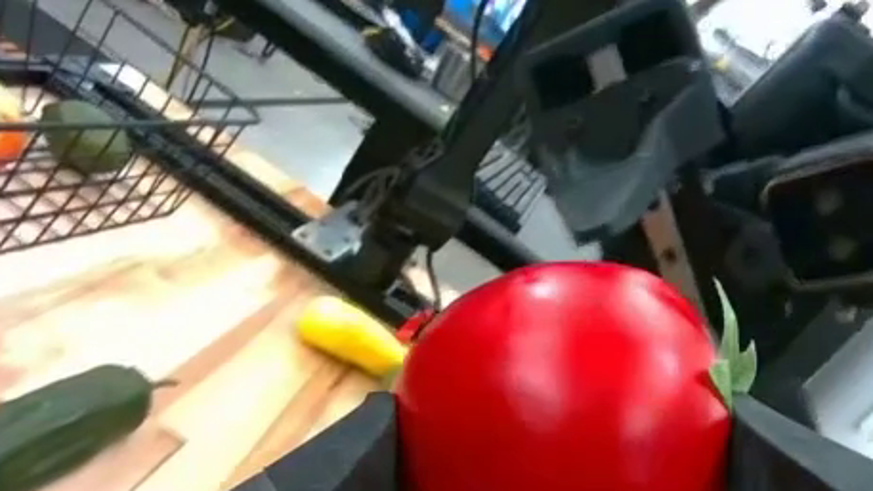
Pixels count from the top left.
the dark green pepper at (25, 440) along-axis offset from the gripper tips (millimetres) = 150
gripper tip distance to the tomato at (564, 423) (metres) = 0.022
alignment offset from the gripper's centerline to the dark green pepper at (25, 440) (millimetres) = 232 to the left and 98 down
